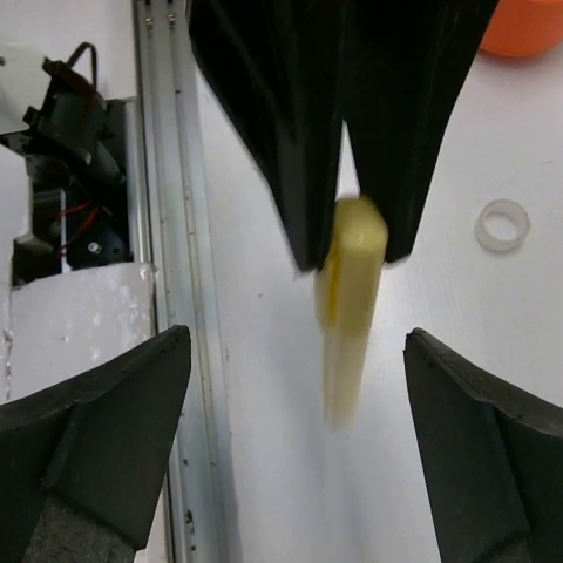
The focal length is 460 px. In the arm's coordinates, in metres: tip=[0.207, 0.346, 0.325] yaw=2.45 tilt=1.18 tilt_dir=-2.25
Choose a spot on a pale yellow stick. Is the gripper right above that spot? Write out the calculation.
Pale yellow stick: at (346, 284)
Where the gripper would land: (318, 395)
Gap right in the image: about 0.015 m
Gap up in the image: about 0.013 m
Image right, in the arm's axes = (cos(yaw), sin(yaw)) = (cos(2.45), sin(2.45)) = (-0.770, 0.638)
Image up, in the arm's axes = (-sin(yaw), cos(yaw)) = (-0.638, -0.770)
Move = gap right * image right + gap up * image up = 0.015 * (-0.770, 0.638) + 0.013 * (-0.638, -0.770) = (-0.020, 0.000) m
New position = tip + move = (0.207, 0.346) + (-0.020, 0.000) = (0.187, 0.346) m
Distance to move = sqrt((-0.020)^2 + 0.000^2) = 0.02000 m
Lined up (within 0.02 m)? 0.02000 >= 0.02, so no
